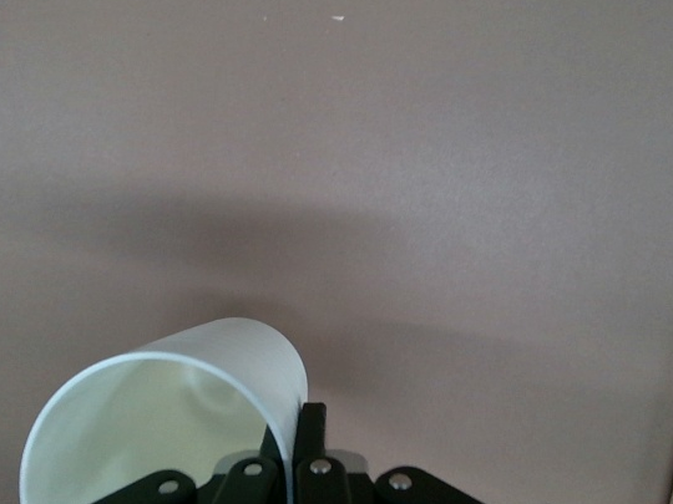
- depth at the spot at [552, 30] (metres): 0.245
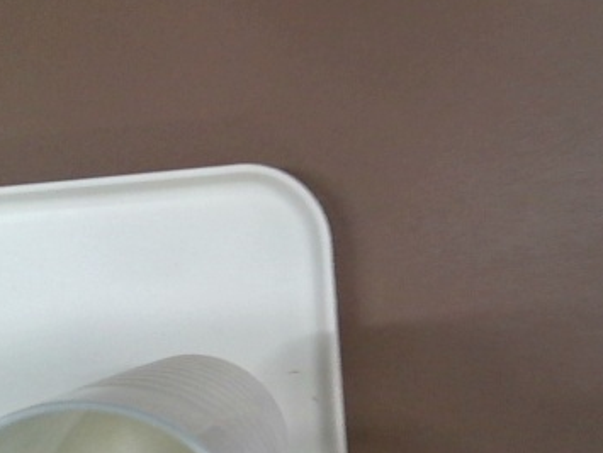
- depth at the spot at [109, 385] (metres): 0.160
